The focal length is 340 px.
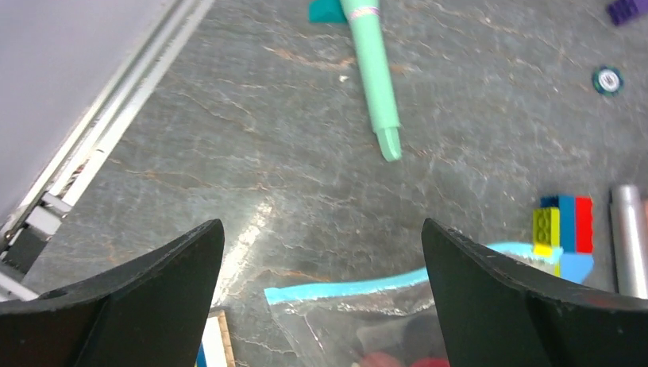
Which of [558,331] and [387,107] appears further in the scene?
[387,107]

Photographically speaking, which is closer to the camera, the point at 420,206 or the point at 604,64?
the point at 420,206

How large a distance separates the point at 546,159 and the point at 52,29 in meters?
0.56

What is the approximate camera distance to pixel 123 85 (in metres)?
0.41

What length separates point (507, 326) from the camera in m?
0.08

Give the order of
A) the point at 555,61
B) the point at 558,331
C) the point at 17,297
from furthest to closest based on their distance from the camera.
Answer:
1. the point at 555,61
2. the point at 17,297
3. the point at 558,331

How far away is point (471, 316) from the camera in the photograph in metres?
0.10

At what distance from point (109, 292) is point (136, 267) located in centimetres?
2.1

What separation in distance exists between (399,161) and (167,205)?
270 mm

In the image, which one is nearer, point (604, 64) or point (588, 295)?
point (588, 295)

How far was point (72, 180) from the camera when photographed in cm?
39.3

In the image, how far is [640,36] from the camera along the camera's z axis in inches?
17.57

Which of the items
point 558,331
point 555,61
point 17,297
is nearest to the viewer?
point 558,331

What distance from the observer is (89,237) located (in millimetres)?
376

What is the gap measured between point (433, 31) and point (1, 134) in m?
0.49

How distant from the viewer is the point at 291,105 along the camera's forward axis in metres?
0.41

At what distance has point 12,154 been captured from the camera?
36.9cm

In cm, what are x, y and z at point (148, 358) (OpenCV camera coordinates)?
(-4.5, 4.5, 8.8)

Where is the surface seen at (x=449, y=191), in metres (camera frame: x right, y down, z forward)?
(0.149, 0.009, 0.405)

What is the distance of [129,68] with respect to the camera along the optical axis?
1.347ft

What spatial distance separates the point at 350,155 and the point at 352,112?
0.05m

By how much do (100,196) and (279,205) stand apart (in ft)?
0.65

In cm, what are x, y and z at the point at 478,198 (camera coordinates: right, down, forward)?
(18.4, 1.8, 40.6)
